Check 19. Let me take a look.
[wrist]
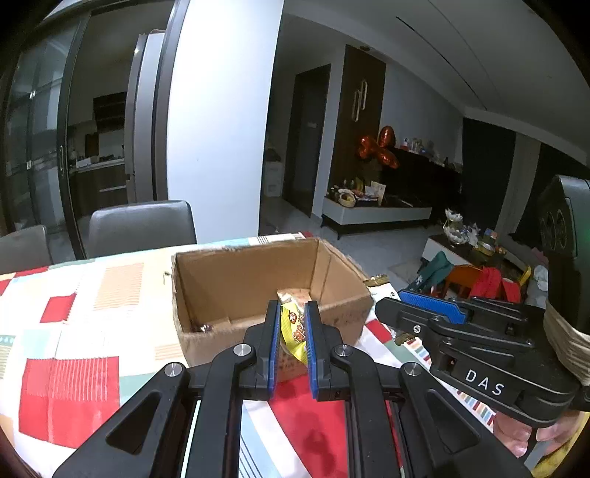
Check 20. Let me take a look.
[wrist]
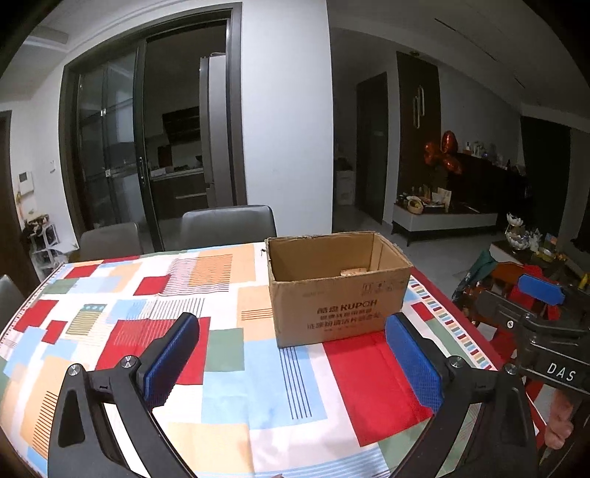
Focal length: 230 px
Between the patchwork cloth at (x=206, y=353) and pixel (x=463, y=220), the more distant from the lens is pixel (x=463, y=220).
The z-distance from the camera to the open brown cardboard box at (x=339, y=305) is 0.3 meters.
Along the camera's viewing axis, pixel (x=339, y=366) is 0.3 meters out.
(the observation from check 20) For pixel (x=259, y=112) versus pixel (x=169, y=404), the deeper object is pixel (x=259, y=112).
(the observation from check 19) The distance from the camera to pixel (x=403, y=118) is 2.5 meters.
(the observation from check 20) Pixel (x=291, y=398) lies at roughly 0.3 meters from the camera.
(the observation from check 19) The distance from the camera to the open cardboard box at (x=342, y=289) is 0.3 meters.
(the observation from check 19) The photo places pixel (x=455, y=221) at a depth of 1.7 meters.
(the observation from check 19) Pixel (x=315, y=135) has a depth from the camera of 2.7 meters.
